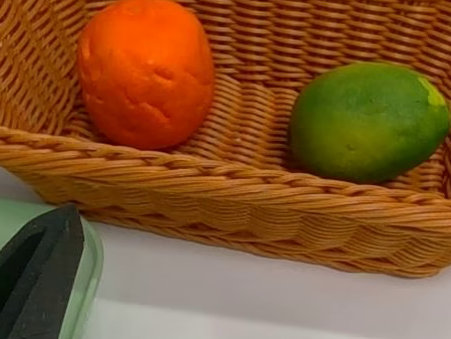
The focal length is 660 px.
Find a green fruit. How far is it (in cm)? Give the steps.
Pixel: (367, 120)
Endpoints: (290, 122), (450, 122)
Size in pixels = 450 - 290 = 160 px
True size ≈ 8.3 cm
Distance from the camera = focal length · true size / size in pixels = 660 · 8.3 / 160 = 34.2 cm
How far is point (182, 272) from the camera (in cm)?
35.3
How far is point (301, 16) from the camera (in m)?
0.401
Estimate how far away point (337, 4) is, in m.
0.395
